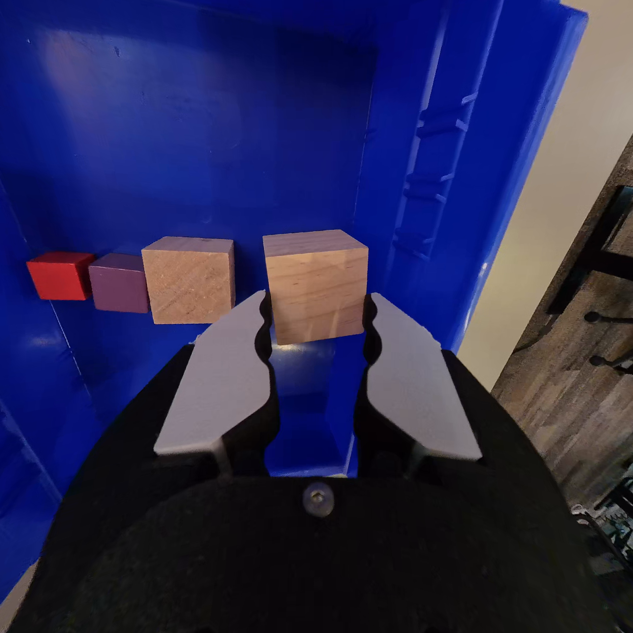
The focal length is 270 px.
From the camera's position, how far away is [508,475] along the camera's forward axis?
0.187ft

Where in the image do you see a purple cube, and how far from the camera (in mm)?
(118,286), 138 mm

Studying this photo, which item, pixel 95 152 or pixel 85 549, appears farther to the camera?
pixel 95 152

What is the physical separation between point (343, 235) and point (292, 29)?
0.098 metres

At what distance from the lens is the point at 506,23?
7.7 cm

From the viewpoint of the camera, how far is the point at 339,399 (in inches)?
8.52

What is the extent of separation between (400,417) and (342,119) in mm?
158

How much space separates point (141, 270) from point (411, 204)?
0.138 m

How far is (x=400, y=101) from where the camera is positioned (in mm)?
123

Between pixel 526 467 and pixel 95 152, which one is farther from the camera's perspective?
pixel 95 152

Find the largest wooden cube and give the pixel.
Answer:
(315, 291)

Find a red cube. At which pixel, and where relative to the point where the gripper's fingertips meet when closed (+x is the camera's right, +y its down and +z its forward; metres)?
(60, 275), offset (-0.131, -0.010, -0.008)

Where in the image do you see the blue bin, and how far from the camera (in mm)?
[479, 205], 88 mm

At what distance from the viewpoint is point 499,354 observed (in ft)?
0.890

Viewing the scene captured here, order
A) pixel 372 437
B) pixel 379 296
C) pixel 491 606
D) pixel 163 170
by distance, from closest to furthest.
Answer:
pixel 491 606 → pixel 372 437 → pixel 379 296 → pixel 163 170

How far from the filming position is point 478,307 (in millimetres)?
235

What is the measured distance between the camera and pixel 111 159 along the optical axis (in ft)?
0.443

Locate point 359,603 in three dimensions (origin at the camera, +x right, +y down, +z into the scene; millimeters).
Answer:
(6, 41, 38)

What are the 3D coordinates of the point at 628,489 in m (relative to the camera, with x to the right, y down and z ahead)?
(3.219, 1.789, 2.743)

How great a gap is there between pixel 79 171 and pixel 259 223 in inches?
3.60

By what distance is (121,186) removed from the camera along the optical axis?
5.55 inches
